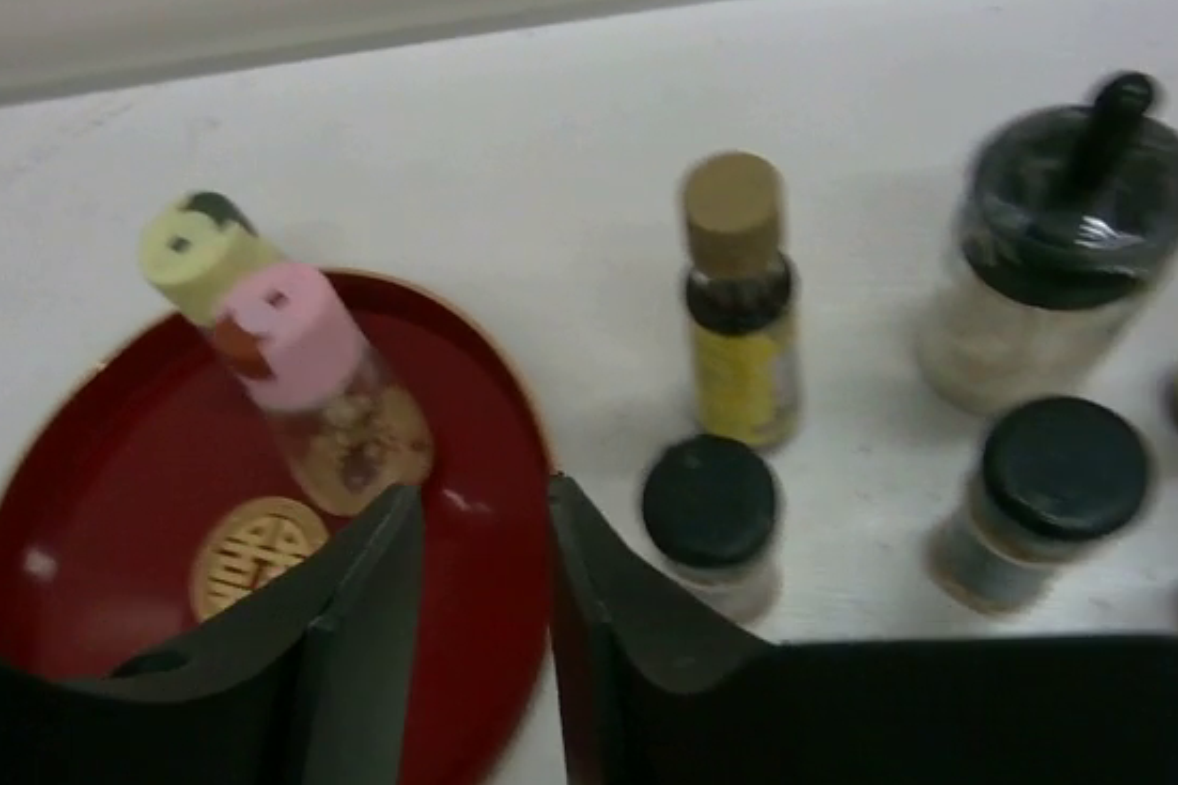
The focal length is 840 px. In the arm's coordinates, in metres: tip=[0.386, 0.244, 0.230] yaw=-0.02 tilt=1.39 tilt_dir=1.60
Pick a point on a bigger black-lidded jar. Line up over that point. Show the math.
Bigger black-lidded jar: pixel (1063, 266)
Spot straight below the gripper: (653, 694)
Error right in the image ~ 0.144 m
Error up in the image ~ 0.093 m
Image right, in the arm's axes = (cos(yaw), sin(yaw)) = (cos(-0.02), sin(-0.02)) = (1.000, -0.020)
Image up, in the arm's axes = (-sin(yaw), cos(yaw)) = (0.020, 1.000)
Move = error right * image right + error up * image up = 0.144 * (1.000, -0.020) + 0.093 * (0.020, 1.000) = (0.146, 0.090) m
Target = tip + move = (0.386, 0.244) + (0.146, 0.090) = (0.532, 0.334) m
Length of the move = sqrt(0.146**2 + 0.090**2) = 0.172 m
Lined up to begin with (within 0.02 m)? 0.172 >= 0.02, so no
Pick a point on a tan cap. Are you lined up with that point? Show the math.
Tan cap: pixel (734, 212)
Spot straight below the gripper: (653, 694)
Error right in the image ~ 0.054 m
Error up in the image ~ 0.097 m
Image right, in the arm's axes = (cos(yaw), sin(yaw)) = (cos(-0.02), sin(-0.02)) = (1.000, -0.020)
Image up, in the arm's axes = (-sin(yaw), cos(yaw)) = (0.020, 1.000)
Move = error right * image right + error up * image up = 0.054 * (1.000, -0.020) + 0.097 * (0.020, 1.000) = (0.056, 0.096) m
Target = tip + move = (0.386, 0.244) + (0.056, 0.096) = (0.442, 0.340) m
Length of the move = sqrt(0.056**2 + 0.096**2) = 0.111 m
Lined up (within 0.02 m)? 0.111 >= 0.02, so no
